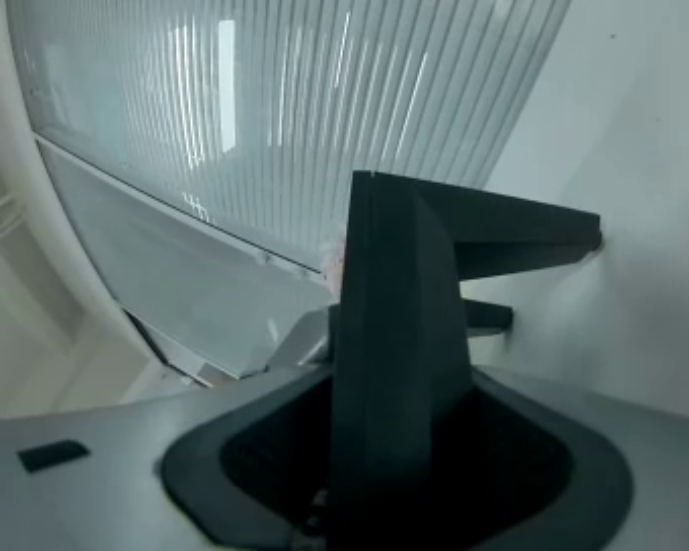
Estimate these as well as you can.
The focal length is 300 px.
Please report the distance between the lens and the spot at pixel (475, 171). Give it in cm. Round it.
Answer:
about 42 centimetres
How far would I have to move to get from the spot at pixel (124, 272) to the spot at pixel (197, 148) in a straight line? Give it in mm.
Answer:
about 984 millimetres
